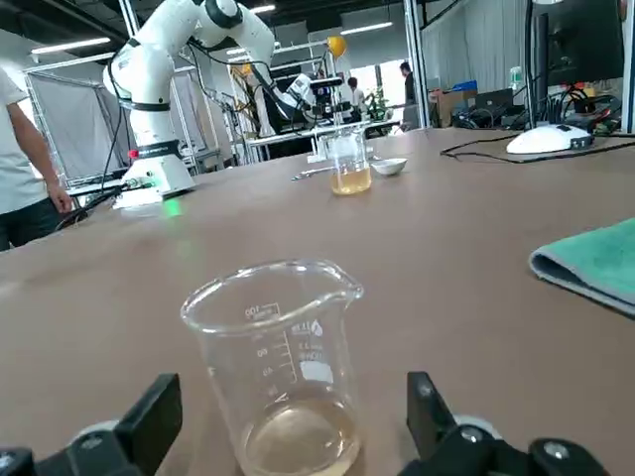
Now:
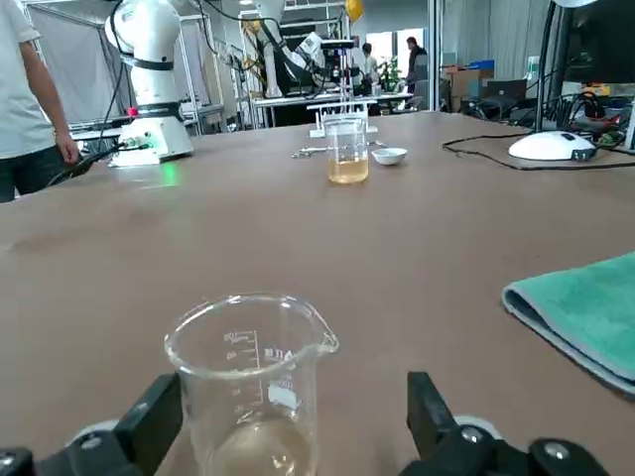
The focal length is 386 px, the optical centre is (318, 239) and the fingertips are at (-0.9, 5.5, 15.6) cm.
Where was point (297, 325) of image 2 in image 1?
[319, 287]
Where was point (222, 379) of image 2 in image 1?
[247, 330]
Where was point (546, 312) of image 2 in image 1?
[580, 271]
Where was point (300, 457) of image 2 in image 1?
[344, 424]
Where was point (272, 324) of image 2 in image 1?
[293, 294]
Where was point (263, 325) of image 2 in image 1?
[284, 297]
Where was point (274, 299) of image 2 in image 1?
[288, 266]
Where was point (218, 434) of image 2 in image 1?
[253, 413]
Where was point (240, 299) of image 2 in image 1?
[252, 272]
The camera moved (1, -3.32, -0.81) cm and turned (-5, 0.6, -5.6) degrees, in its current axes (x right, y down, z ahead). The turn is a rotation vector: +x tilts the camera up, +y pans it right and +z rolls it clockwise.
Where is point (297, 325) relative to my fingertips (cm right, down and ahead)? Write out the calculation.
In image 1: (319, 287)
Lens distortion: small
Corrected for the turn = (319, 287) rotated by (5, -0.6, 5.6) degrees = (312, 253)
Shift in y = 253 - 325 = -72 px
Pixels from centre = 253 - 239 = 14 px
Depth = (focal length × move down - pixels from centre × move ahead) / shift = (386 × (-3.32) - 14 × (-0.81)) / (-72) = (-1281.52 - (-11.34)) / (-72) = -1270.18 / (-72) = 17.6 cm
Right of the camera = (x - centre x) × depth / focal length = (297 - 318) × 17.6 / 386 = -1.0 cm
Down from the camera = (y - centre y) × depth / focal length = (325 - 239) × 17.6 / 386 = 3.9 cm
From the fingertips = (right, down, depth) - fingertips = (-1.0, 3.9, 17.6) - (-0.9, 5.5, 15.6) = (-0.1, -1.6, 2.0) cm
If I closed now, would that point be between the fingertips? no
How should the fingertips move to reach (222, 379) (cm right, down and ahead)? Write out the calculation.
In image 1: (247, 330)
Lens distortion: small
Corrected for the turn = (247, 330) rotated by (5, -0.6, 5.6) degrees = (237, 288)
Shift in y = 288 - 379 = -91 px
Pixels from centre = 288 - 239 = 49 px
Depth = (focal length × move down - pixels from centre × move ahead) / shift = (386 × (-3.32) - 49 × (-0.81)) / (-91) = (-1281.52 - (-39.69)) / (-91) = -1241.83 / (-91) = 13.6 cm
Right of the camera = (x - centre x) × depth / focal length = (222 - 318) × 13.6 / 386 = -3.4 cm
Down from the camera = (y - centre y) × depth / focal length = (379 - 239) × 13.6 / 386 = 4.9 cm
From the fingertips = (right, down, depth) - fingertips = (-3.4, 4.9, 13.6) - (-0.9, 5.5, 15.6) = (-2.5, -0.6, -2.0) cm
If I closed now, would that point be between the fingertips? maybe
